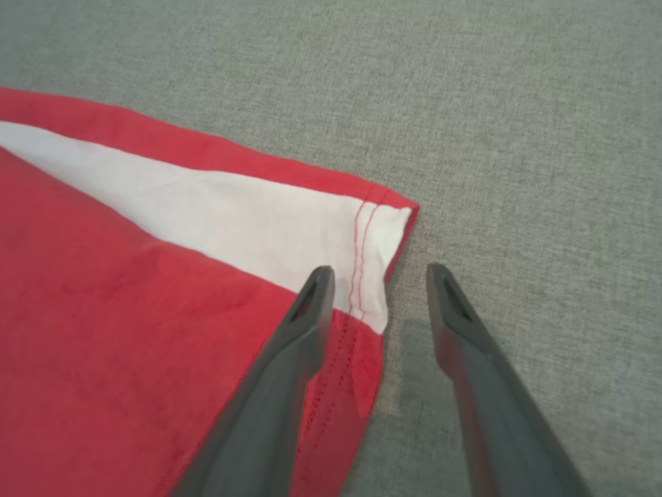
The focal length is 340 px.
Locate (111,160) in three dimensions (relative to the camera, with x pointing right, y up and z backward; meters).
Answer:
(-0.100, 0.040, -0.164)

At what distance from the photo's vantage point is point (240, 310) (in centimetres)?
13.2

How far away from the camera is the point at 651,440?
3.58 inches

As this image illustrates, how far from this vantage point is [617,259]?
10.5 centimetres

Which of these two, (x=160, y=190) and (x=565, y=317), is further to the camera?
(x=160, y=190)

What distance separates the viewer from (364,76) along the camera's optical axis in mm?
151

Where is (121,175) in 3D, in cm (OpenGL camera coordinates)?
(-9.3, 3.3, -16.0)

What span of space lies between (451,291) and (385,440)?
5.6 cm

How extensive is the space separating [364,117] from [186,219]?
0.286 ft

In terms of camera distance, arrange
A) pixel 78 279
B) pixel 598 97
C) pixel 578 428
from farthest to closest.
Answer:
pixel 78 279 > pixel 598 97 > pixel 578 428

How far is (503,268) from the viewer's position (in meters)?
0.114

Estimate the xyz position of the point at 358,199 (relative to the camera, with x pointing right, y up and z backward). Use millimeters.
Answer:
(11, 18, -126)

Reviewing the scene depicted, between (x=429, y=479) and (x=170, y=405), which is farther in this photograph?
(x=170, y=405)

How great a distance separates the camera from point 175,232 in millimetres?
151

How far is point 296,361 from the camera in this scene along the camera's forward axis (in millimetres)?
77

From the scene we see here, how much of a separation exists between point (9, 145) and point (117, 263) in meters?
0.103

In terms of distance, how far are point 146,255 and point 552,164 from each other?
16.6 centimetres

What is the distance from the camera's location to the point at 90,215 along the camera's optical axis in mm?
159

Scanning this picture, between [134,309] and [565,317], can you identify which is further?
[134,309]

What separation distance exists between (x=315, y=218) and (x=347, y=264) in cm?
2.3

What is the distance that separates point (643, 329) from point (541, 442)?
0.254ft

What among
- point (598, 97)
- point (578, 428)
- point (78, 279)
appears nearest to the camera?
point (578, 428)

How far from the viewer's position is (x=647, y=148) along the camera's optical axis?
4.45 inches
